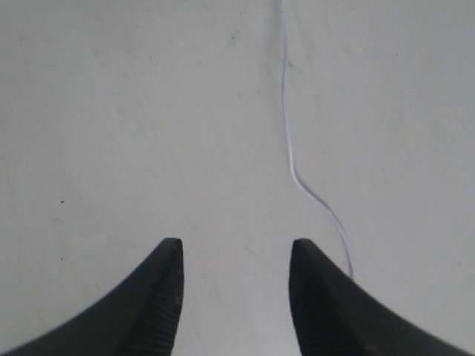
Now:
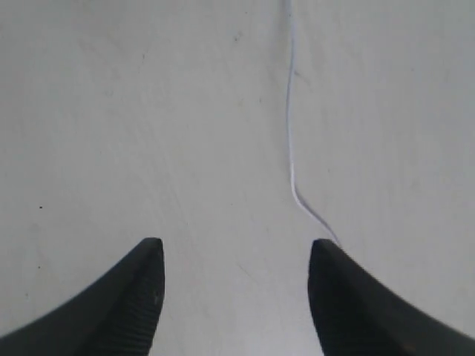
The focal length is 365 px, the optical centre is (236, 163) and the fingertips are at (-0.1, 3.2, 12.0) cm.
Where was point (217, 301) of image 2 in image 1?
[228, 286]
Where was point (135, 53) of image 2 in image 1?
[140, 53]
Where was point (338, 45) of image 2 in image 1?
[328, 37]
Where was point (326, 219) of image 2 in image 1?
[326, 200]
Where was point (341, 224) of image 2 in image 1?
[341, 206]
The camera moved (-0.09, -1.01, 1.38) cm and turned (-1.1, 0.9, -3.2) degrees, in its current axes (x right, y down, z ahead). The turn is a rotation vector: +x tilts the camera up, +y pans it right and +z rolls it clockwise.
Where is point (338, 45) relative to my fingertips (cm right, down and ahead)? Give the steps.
In image 1: (328, 37)
Lens distortion: small, but the parallax is too slight for a reliable depth
Estimated depth: about 17.7 cm
Right of the camera = (x - centre x) * depth / focal length = (338 - 236) * 17.7 / 365 = 4.9 cm
Down from the camera = (y - centre y) * depth / focal length = (45 - 163) * 17.7 / 365 = -5.7 cm
From the fingertips = (right, down, depth) - fingertips = (4.9, -5.7, 17.7) - (-0.1, 3.2, 12.0) = (5.0, -8.9, 5.7) cm
Between the fingers? no
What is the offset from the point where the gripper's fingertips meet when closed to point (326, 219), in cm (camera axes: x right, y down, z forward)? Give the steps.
In image 1: (326, 200)
Lens distortion: small
Corrected for the turn = (326, 200) rotated by (1.1, -0.9, 3.2) degrees = (318, 198)
Shift in y = 198 - 219 = -21 px
Pixels from centre = 198 - 163 = 35 px
Depth = (focal length * move down - pixels from centre * move ahead) / shift = (365 * (-1.01) - 35 * 1.38) / (-21) = (-368.65 - 48.3) / (-21) = -416.95 / (-21) = 19.9 cm
Right of the camera = (x - centre x) * depth / focal length = (326 - 236) * 19.9 / 365 = 4.9 cm
Down from the camera = (y - centre y) * depth / focal length = (219 - 163) * 19.9 / 365 = 3.1 cm
From the fingertips = (right, down, depth) - fingertips = (4.9, 3.1, 19.9) - (-0.1, 3.2, 12.0) = (5.0, -0.1, 7.9) cm
Between the fingers? no
